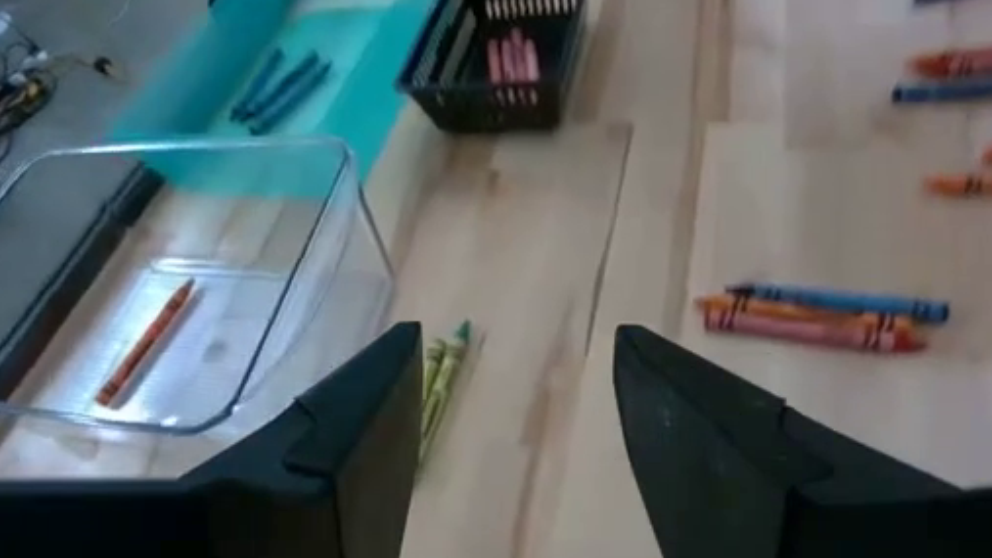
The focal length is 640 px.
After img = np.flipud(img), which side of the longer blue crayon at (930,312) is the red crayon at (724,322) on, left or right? left
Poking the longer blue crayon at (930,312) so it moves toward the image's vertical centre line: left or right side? right
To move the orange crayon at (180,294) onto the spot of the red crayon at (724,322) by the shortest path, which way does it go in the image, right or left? right
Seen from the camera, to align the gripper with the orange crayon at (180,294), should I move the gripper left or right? left
